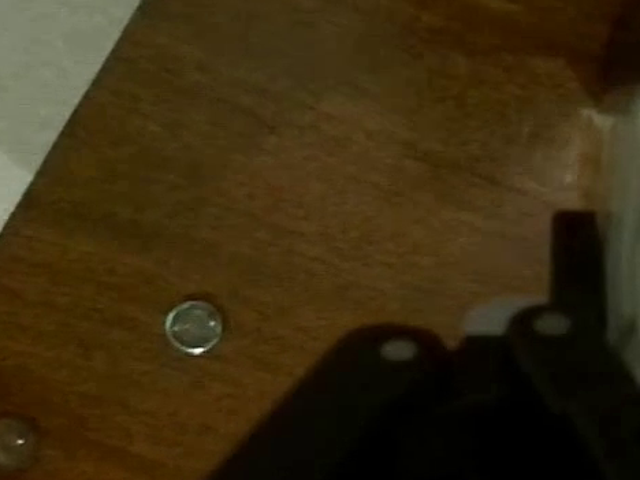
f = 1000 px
Input: Which one is closer up, point 352,281 or point 543,316? Tell me briefly.
Output: Point 543,316.
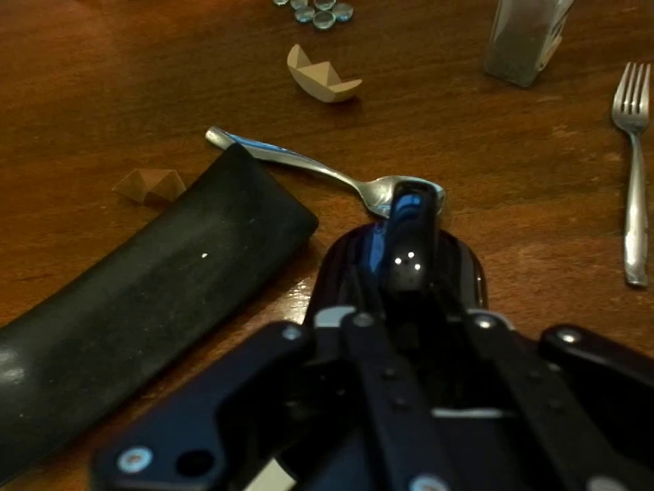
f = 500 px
Input: Which one is closer up, point 528,264 or point 417,241? Tell me briefly.
Output: Point 417,241.
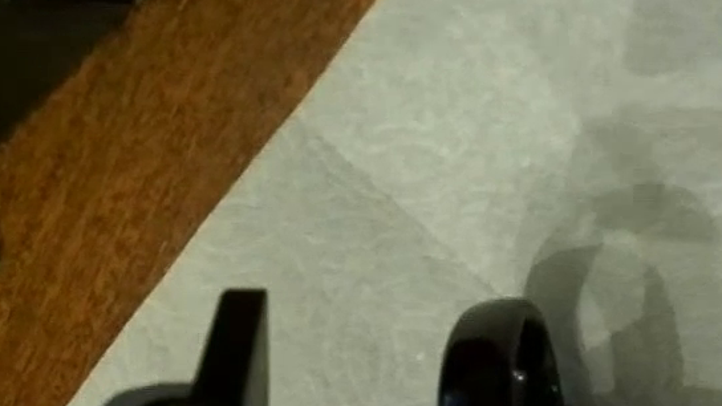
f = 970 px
Input: Which one is closer up, point 650,24 or point 92,165? Tell me briefly.
Output: Point 650,24.
